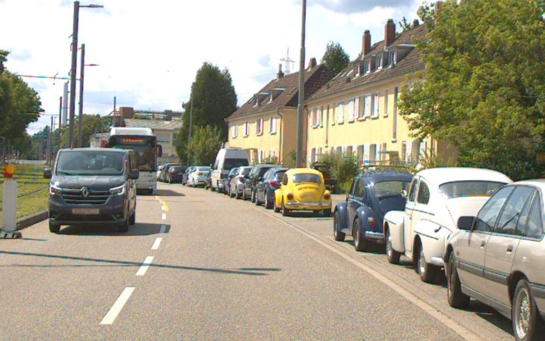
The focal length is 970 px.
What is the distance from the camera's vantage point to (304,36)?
2072 inches

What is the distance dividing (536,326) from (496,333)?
3.44 feet

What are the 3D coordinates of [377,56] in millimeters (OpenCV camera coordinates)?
(6551, -6807, 60480)

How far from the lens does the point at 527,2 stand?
32989 millimetres

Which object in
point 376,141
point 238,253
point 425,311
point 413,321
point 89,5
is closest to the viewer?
point 413,321

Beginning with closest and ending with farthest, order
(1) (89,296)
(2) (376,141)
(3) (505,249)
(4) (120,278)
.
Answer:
(3) (505,249) → (1) (89,296) → (4) (120,278) → (2) (376,141)

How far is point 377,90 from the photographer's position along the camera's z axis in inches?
2230

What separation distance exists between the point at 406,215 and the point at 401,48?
4228 centimetres

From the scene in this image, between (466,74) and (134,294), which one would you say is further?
(466,74)

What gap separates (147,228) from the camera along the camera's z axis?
24.3 meters

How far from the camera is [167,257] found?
16.8 meters

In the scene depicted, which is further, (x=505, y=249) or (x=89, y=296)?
(x=89, y=296)

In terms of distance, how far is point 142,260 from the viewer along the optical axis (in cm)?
1612

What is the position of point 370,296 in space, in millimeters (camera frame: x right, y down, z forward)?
(1190, 1462, 11822)

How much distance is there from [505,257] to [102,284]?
6.05m

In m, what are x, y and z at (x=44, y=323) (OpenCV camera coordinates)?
(-2.27, 1.44, 9.59)

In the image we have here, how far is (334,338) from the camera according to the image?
886 centimetres

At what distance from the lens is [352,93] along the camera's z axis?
204ft

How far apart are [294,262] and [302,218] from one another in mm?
12733

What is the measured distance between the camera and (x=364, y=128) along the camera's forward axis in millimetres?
59377

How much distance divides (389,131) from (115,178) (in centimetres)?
3284

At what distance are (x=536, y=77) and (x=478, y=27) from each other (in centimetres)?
509

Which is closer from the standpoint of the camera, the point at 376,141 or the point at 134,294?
the point at 134,294
